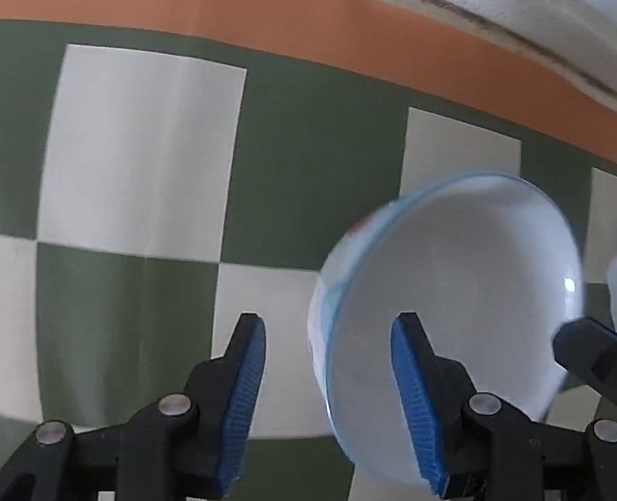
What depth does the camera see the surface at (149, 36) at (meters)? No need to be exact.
Roughly 0.14 m from the viewpoint.
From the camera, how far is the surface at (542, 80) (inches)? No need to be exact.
About 8 in from the camera.
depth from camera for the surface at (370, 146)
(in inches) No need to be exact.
I'd say 7 in.
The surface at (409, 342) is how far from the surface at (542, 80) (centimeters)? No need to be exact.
About 20 cm apart.
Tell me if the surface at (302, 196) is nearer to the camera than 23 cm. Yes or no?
yes
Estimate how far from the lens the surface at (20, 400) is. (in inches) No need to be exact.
Looks like 6 in.
